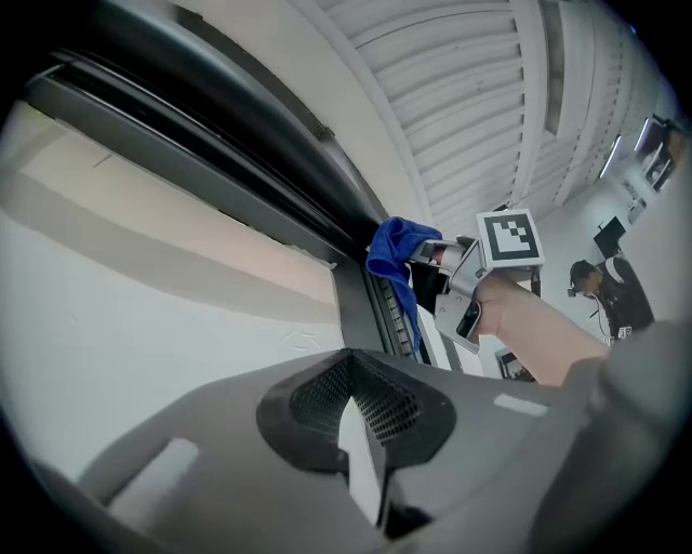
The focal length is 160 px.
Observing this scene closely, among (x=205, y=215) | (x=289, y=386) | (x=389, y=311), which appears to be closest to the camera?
(x=289, y=386)

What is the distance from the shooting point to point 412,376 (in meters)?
0.070

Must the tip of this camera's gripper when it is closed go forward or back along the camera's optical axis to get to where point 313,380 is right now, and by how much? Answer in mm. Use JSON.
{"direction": "back", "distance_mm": 40}

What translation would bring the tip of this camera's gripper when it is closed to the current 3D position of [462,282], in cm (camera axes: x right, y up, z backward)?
(10.8, 4.2, -3.4)

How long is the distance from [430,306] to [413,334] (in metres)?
0.044

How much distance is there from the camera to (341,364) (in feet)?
0.296

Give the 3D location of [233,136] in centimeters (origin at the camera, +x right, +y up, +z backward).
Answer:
(-7.8, 9.2, -7.8)

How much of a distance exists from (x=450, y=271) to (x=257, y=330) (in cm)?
20.7

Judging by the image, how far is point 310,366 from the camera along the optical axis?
0.269 ft

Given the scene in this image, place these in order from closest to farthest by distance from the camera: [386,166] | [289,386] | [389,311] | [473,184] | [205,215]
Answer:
[289,386] → [205,215] → [389,311] → [386,166] → [473,184]

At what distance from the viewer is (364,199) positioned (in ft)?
0.642

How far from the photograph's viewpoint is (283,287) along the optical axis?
7.00 inches

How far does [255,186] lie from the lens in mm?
97

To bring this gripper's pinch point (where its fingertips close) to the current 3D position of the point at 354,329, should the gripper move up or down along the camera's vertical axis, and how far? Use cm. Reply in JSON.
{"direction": "down", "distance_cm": 2.7}

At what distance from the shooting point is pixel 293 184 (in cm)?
12.6

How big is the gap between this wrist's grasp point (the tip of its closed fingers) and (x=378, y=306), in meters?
0.111

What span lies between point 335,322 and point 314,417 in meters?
0.161

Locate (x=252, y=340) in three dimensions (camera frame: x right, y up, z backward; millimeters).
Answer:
(-79, -58, -120)

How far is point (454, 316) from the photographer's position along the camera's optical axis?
0.504 feet

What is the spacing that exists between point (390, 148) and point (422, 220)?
3.066ft

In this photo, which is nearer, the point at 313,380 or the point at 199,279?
the point at 313,380

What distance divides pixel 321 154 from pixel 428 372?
0.181 m

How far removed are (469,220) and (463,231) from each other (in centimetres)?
25.6

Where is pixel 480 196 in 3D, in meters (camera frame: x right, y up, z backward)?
(1.720, 0.971, -1.645)

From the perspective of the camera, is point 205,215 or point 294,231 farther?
point 294,231

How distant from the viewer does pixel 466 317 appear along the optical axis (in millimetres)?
149

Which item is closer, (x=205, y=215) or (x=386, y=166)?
(x=205, y=215)
